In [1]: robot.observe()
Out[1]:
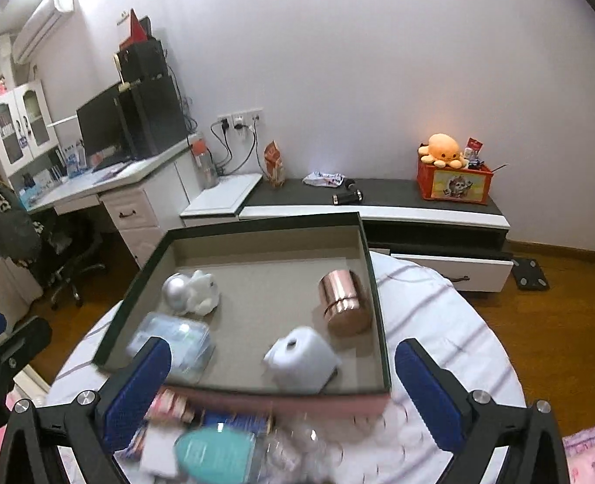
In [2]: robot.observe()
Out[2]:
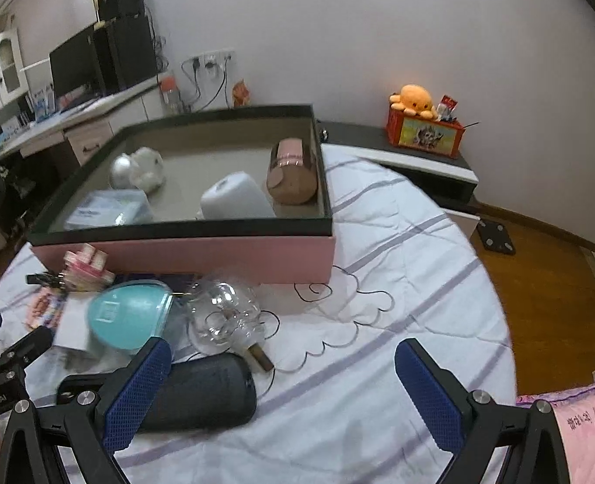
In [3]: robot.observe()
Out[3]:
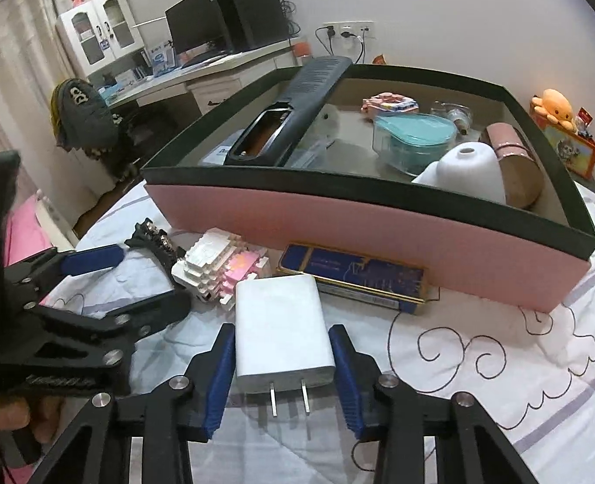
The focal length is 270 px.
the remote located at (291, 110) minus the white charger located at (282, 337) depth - 0.065 metres
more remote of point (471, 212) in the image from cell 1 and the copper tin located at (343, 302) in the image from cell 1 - Point (471, 212) in the image from cell 1
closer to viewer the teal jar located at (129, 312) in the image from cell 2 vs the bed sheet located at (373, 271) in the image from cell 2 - The teal jar
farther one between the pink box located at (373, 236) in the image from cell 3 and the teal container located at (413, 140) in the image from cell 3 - The teal container
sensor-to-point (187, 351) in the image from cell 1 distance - 0.228 metres
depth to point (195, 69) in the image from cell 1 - 1.103 metres
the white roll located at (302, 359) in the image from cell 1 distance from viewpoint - 0.190 metres
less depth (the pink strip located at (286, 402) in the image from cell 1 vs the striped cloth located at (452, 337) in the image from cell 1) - The pink strip
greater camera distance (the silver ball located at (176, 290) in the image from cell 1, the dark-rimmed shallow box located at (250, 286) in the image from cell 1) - The dark-rimmed shallow box
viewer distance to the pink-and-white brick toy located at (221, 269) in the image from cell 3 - 0.141 metres
